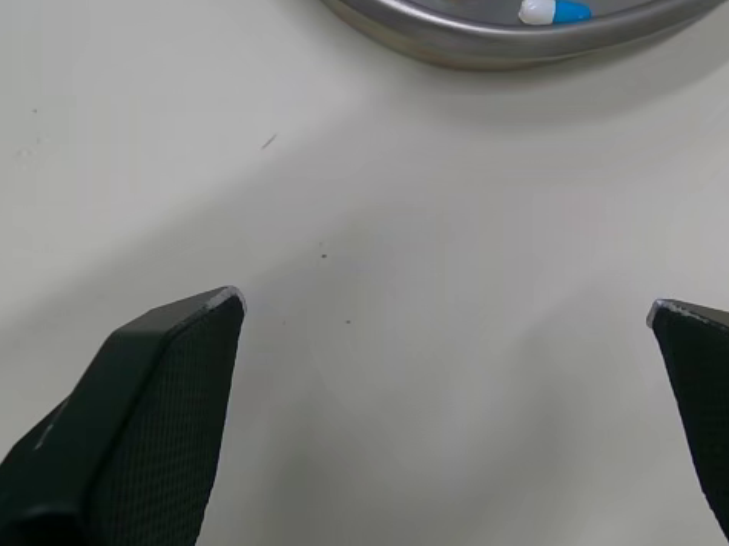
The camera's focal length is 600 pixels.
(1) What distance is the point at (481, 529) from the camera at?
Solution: 12.6cm
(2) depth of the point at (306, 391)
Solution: 13.0cm
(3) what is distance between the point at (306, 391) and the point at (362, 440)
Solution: 1.6cm
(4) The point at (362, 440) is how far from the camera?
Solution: 12.8cm
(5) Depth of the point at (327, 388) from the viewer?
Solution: 13.1cm
